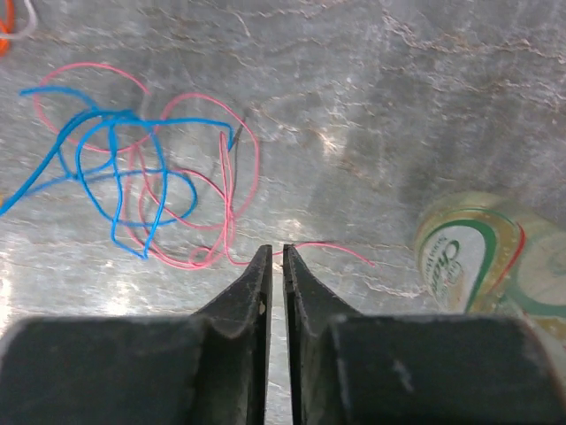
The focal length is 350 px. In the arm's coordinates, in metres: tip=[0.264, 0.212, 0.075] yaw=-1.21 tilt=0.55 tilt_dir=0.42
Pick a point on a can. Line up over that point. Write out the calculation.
Can: pixel (478, 251)
Spot straight below the gripper: (280, 208)
Error right in the picture ≈ 0.085 m
Error up in the picture ≈ 0.002 m
Picture right, in the arm's axes = (cos(yaw), sin(yaw)) = (cos(-1.21), sin(-1.21)) = (0.353, -0.936)
Picture up, in the arm's axes = (-sin(yaw), cos(yaw)) = (0.936, 0.353)
Move = error right × picture right + error up × picture up = 0.085 × (0.353, -0.936) + 0.002 × (0.936, 0.353) = (0.032, -0.079) m
Target = tip + move = (0.264, 0.212) + (0.032, -0.079) = (0.296, 0.133) m
Length of the move = √(0.032² + (-0.079)²) = 0.085 m
Lined up to begin with (within 0.02 m)? 0.085 ≥ 0.02, so no
